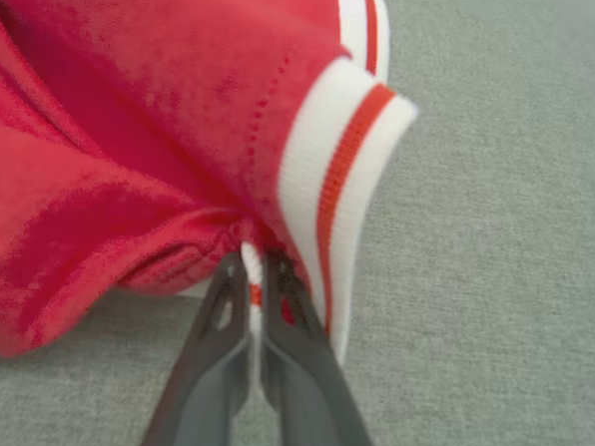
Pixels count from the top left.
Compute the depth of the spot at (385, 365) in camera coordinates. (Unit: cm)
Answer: 14.4 centimeters from the camera.
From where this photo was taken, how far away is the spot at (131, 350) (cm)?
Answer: Approximately 12.5 centimeters.
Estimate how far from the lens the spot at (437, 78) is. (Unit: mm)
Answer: 246 millimeters.
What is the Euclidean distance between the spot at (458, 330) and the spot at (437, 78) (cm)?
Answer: The distance is about 13.6 centimeters.
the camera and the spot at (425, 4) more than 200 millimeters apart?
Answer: Yes
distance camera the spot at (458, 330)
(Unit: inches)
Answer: I'd say 6.2 inches.
